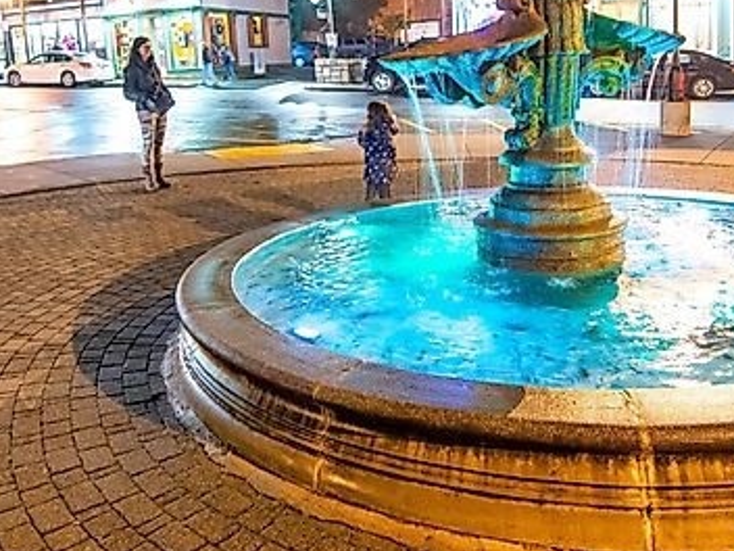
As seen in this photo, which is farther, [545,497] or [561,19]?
[561,19]

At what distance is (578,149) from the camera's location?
574 cm

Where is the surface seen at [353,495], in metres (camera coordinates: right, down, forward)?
(-0.07, 0.88, 3.43)

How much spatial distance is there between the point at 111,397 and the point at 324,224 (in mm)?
2667

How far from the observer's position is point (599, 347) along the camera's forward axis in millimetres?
4546

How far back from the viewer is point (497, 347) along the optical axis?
4579 mm

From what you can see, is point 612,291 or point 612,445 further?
point 612,291

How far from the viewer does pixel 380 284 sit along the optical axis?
5.64 metres

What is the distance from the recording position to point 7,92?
33006 mm

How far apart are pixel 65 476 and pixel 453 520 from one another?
1.76 metres

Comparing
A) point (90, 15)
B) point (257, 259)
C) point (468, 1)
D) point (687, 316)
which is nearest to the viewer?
point (687, 316)

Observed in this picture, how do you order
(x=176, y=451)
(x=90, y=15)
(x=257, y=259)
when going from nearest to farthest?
(x=176, y=451)
(x=257, y=259)
(x=90, y=15)

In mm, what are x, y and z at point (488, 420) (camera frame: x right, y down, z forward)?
(448, 529, 3163)

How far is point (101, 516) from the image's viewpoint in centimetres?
340

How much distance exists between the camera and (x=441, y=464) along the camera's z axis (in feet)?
10.8

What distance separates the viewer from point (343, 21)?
54.6 m

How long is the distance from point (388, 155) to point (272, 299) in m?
3.96

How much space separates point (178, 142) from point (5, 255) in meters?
9.11

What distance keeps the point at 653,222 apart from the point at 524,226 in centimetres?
192

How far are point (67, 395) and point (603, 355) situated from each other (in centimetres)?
294

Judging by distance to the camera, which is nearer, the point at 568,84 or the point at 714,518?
the point at 714,518

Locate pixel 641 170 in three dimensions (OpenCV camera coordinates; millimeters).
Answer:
(3944, -1567, 11941)

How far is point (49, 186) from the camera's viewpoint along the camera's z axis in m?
11.3
